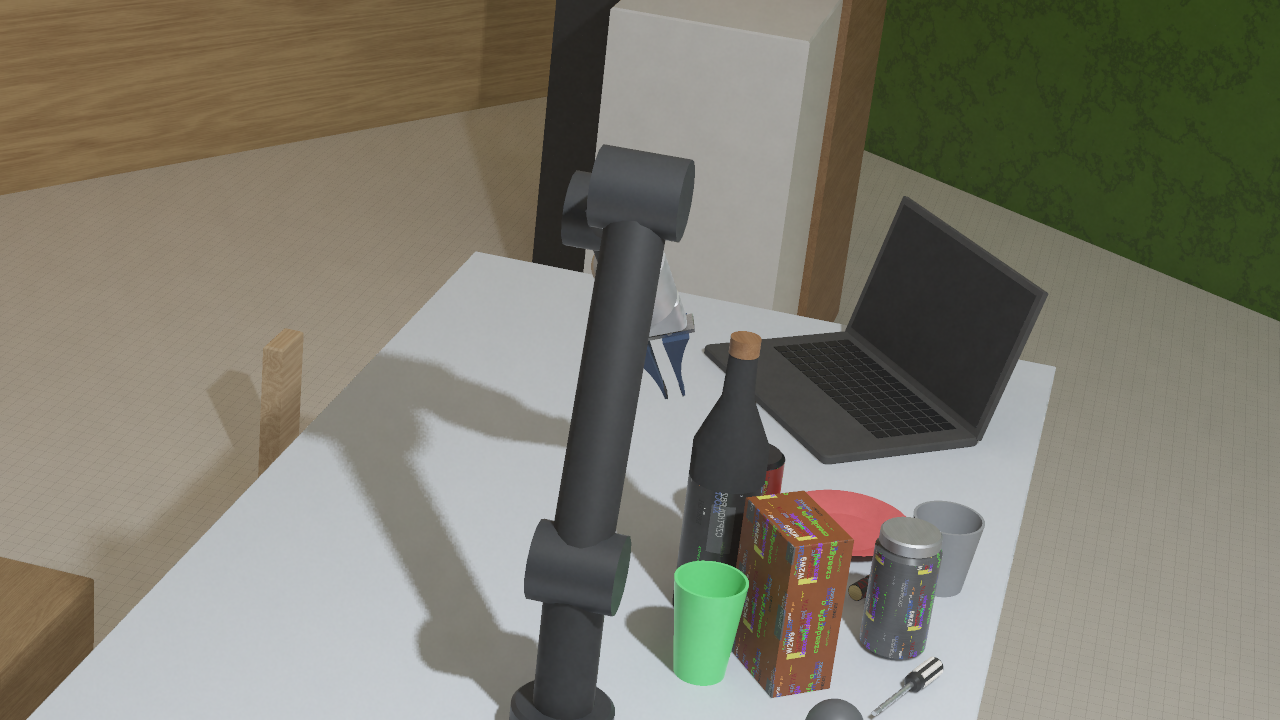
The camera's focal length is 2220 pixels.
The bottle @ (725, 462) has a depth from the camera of 2.15 m.
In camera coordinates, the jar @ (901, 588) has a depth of 2.16 m.
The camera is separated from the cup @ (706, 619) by 2.08 m.
